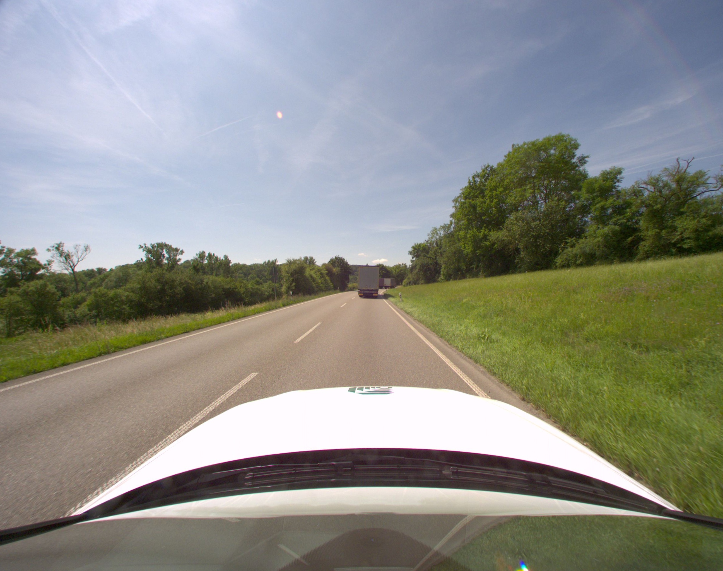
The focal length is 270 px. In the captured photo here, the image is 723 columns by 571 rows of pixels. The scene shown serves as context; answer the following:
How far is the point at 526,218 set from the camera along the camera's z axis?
32326 millimetres

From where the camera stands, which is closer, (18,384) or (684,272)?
(18,384)

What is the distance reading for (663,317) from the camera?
5.98 metres

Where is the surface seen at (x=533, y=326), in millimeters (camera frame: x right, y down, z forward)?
(5145, 1289, 8323)

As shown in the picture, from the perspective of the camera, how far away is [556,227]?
99.9ft

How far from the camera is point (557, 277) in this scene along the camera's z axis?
1543 centimetres

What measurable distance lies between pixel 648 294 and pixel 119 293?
47573 mm

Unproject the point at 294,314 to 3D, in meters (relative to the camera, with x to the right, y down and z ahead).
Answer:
(-3.76, 1.60, 14.13)

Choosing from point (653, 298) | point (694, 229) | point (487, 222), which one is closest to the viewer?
point (653, 298)

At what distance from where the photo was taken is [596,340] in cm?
615

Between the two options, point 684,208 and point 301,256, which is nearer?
point 684,208

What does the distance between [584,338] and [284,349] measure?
722 cm

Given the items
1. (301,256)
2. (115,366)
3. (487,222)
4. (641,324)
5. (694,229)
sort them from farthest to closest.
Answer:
(487,222) → (301,256) → (694,229) → (641,324) → (115,366)

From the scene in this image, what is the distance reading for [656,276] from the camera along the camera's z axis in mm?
9536

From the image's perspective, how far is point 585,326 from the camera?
7011 millimetres

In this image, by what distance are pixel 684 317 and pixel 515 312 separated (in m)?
4.34

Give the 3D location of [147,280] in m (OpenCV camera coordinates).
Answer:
(-31.14, -0.54, 38.40)

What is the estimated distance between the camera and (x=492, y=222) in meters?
41.8

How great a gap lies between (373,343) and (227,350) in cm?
361

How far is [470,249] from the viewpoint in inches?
1653

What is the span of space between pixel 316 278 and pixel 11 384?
38202mm

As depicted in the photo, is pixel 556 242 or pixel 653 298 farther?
pixel 556 242

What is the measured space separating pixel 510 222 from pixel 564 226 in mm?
7389
